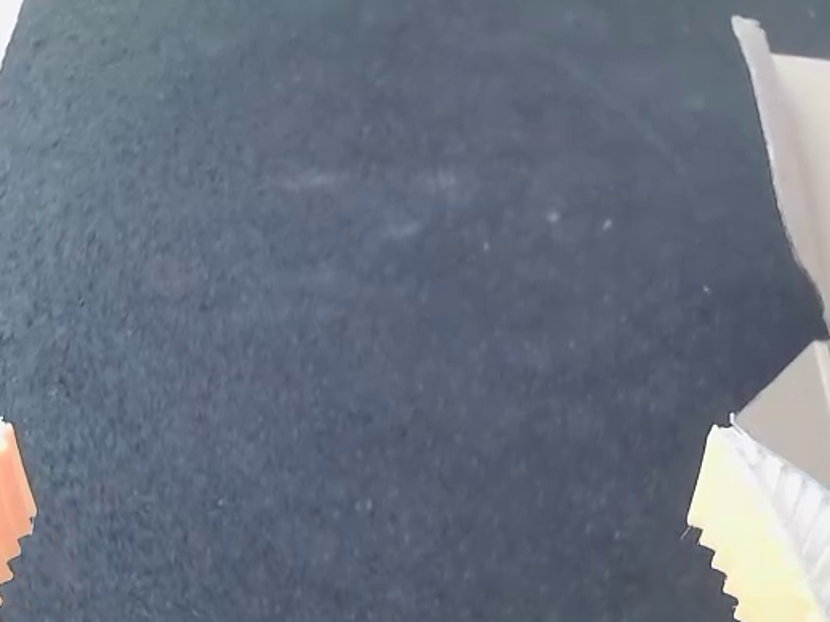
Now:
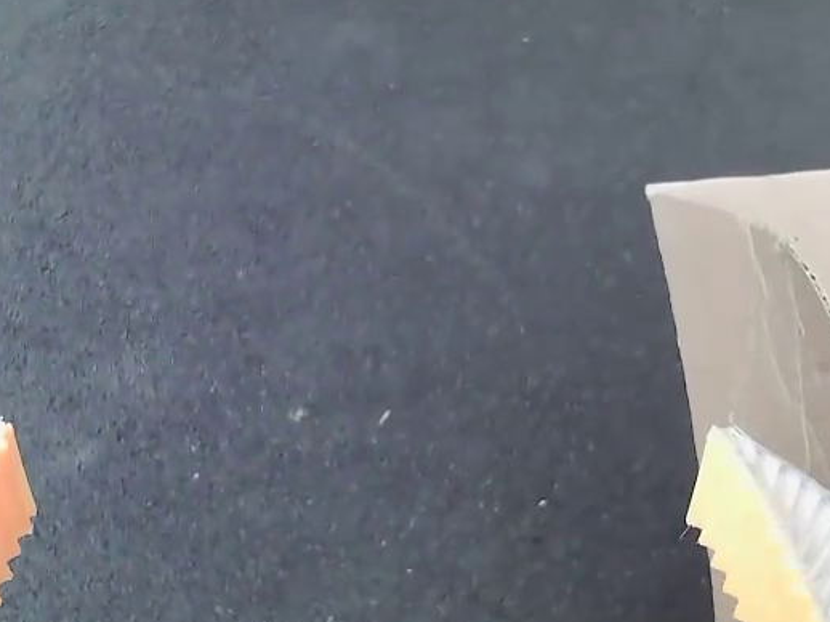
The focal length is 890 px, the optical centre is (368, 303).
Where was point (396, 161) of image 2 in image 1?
[607, 86]
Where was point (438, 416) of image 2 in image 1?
[637, 227]
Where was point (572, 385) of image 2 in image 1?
[719, 222]
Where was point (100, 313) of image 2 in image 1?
[420, 148]
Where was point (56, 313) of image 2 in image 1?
[389, 145]
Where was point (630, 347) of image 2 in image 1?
[754, 206]
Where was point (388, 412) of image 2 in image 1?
[607, 221]
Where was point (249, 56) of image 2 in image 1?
[511, 19]
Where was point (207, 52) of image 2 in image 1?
[484, 13]
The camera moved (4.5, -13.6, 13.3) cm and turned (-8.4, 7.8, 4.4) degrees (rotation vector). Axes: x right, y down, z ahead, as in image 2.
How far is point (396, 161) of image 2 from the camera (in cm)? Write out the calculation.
In image 1: (607, 86)
Lens distortion: too large to triangulate
Depth ≈ 29.5 cm
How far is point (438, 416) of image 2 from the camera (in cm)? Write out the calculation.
In image 1: (637, 227)
Lens distortion: too large to triangulate
Depth ≈ 26.9 cm
